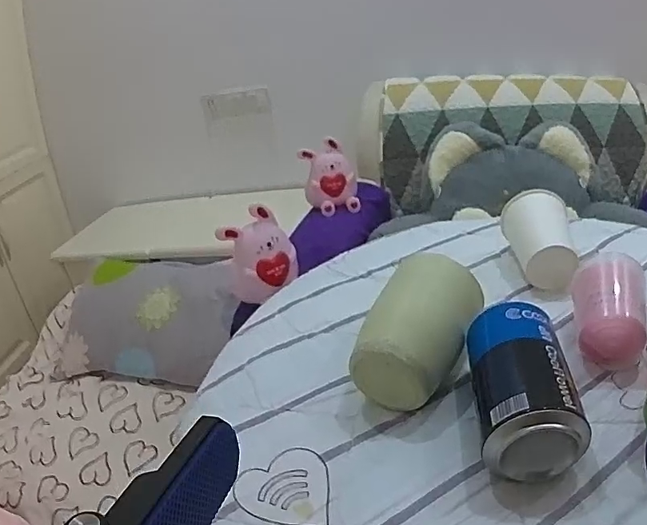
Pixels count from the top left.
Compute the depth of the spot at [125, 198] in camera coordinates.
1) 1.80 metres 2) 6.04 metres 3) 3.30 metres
1
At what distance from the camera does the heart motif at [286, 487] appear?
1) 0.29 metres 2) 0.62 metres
1
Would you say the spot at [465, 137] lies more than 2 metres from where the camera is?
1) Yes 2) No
2
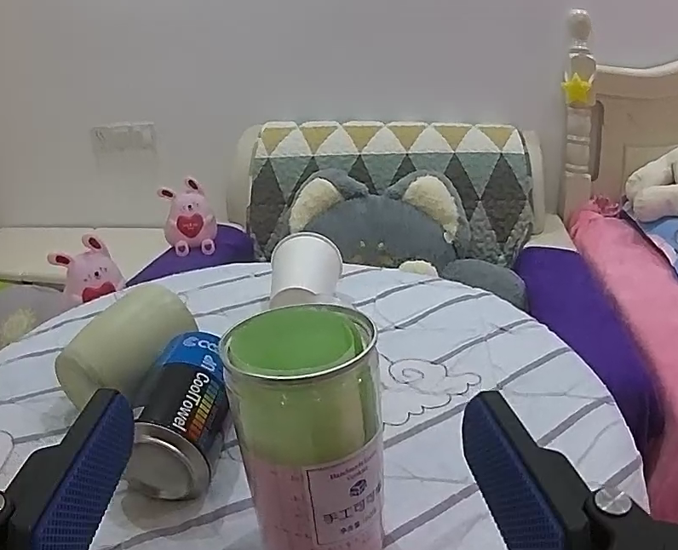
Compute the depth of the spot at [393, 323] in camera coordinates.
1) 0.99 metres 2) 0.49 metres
2
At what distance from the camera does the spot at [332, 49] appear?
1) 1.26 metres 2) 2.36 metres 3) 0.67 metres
1
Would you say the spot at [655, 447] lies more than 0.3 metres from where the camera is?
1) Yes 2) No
1
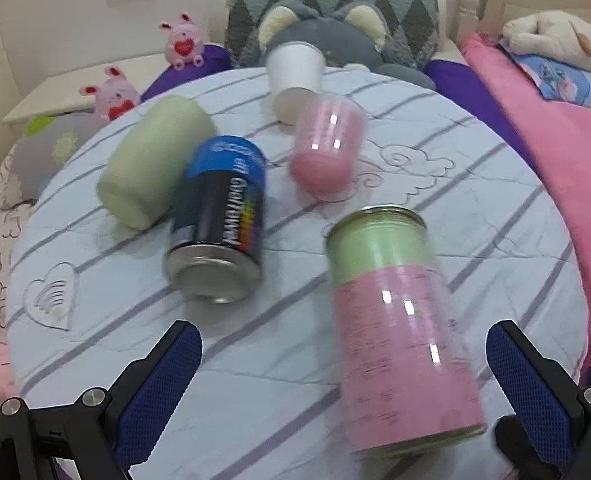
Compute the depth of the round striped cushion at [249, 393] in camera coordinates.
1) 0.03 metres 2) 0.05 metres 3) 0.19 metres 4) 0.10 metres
3
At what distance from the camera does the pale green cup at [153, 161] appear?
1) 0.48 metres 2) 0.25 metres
2
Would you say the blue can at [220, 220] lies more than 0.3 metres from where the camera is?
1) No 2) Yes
1
